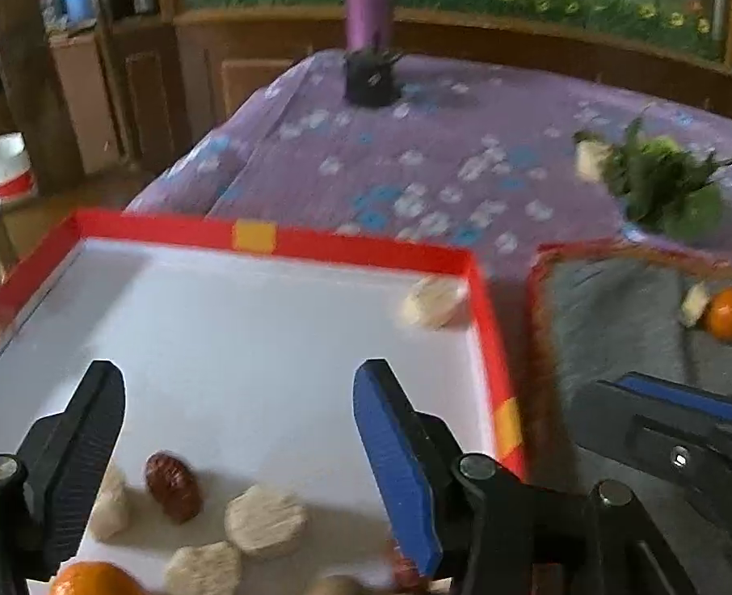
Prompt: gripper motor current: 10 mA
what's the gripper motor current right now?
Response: the gripper motor current is 10 mA.

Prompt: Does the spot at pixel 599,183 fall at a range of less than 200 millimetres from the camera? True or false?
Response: False.

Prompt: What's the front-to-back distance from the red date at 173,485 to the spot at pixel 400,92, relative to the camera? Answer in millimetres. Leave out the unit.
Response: 424

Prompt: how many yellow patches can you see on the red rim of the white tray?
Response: two

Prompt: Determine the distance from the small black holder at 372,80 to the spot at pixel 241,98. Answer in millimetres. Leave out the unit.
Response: 1023

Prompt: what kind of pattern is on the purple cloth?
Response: white and blue flowers

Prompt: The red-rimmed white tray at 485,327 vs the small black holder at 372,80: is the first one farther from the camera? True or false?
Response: False.

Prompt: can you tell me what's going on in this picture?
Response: black gripper fingers hover over a white tray with a red edge that holds a few pieces of food, on a table with a purple cloth.

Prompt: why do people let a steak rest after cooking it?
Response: resting helps the meat hold on to its juices when you cut it.

